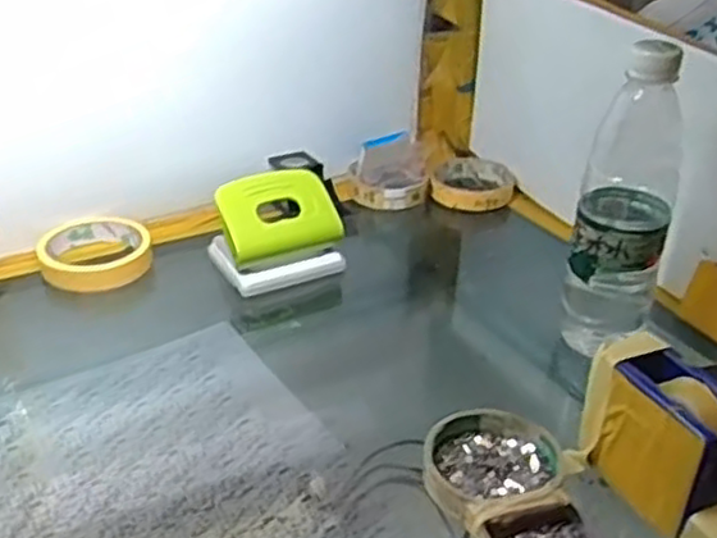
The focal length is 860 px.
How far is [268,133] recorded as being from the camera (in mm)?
958

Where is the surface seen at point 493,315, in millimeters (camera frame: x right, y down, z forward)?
(158, 55, 1004)

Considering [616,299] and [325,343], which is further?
[325,343]

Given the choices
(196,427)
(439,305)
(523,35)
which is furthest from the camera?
(439,305)

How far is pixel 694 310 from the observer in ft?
2.289

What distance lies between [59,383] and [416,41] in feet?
1.680

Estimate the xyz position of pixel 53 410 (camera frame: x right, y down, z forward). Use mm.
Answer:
(-211, 98, 590)

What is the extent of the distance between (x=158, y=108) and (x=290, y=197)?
286 mm

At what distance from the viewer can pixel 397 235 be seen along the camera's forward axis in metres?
1.048

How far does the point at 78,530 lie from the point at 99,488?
0.034 m

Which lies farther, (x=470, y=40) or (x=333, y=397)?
(x=333, y=397)

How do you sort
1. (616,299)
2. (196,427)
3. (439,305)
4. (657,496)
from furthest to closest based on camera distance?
1. (439,305)
2. (616,299)
3. (196,427)
4. (657,496)

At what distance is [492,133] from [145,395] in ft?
1.709

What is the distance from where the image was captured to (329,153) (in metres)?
0.956

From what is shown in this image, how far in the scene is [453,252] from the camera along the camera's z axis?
3.359 ft

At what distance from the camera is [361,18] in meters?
0.897

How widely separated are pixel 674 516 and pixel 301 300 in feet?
1.264

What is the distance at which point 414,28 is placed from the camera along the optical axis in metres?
0.900

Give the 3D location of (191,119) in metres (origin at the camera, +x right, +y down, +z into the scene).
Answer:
(-0.186, -0.166, 0.964)

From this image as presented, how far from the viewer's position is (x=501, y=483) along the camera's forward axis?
529mm

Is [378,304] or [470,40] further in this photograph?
[378,304]

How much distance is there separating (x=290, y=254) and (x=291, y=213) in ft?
0.117

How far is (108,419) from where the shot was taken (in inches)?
22.87
